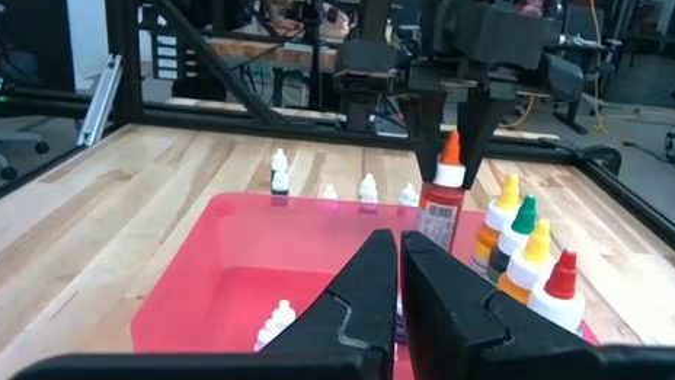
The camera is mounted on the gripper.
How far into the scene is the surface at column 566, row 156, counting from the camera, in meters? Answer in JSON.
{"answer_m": 0.76}
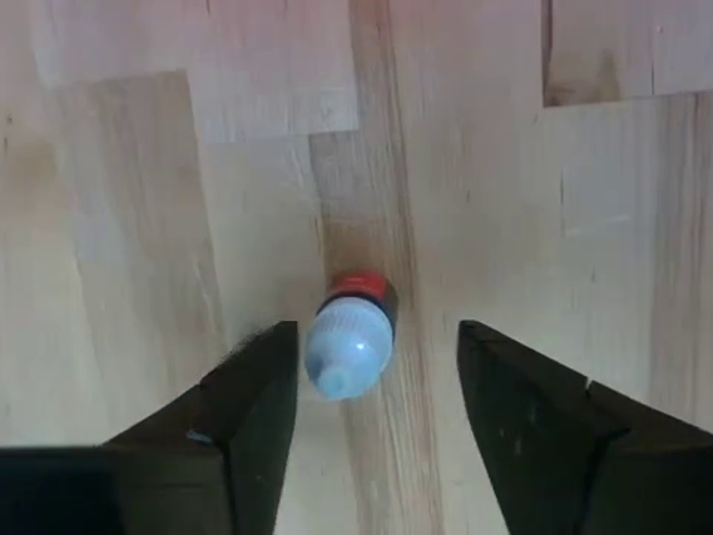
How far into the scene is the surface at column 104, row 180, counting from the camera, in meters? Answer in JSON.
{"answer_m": 0.13}
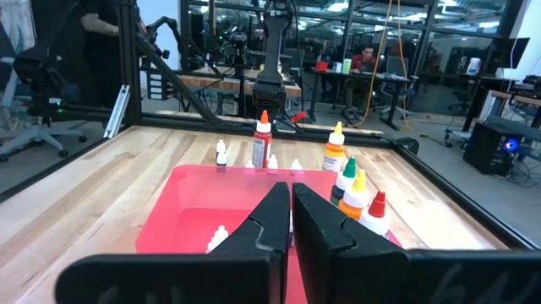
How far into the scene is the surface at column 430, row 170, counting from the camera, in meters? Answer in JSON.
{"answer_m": 0.62}
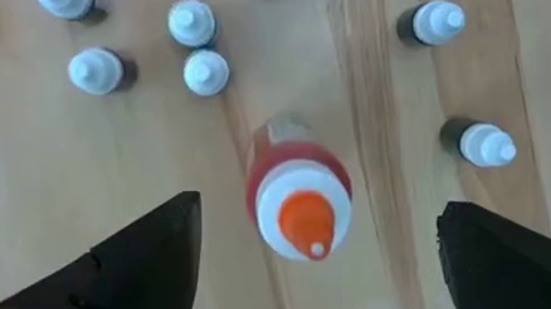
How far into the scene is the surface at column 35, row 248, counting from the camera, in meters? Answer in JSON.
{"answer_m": 0.23}
